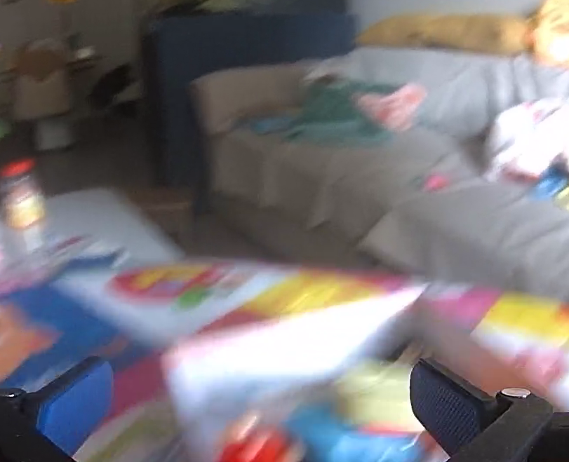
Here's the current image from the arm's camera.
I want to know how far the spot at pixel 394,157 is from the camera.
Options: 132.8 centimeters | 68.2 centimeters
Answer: 132.8 centimeters
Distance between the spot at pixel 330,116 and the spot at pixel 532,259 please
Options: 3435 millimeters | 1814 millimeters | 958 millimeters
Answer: 958 millimeters
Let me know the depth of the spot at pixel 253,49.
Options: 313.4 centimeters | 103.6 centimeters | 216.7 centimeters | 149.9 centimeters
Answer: 216.7 centimeters
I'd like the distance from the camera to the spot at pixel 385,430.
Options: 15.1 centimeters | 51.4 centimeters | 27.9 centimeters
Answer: 27.9 centimeters
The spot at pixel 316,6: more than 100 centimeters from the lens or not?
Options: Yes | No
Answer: Yes
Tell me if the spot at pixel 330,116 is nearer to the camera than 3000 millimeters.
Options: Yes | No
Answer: Yes
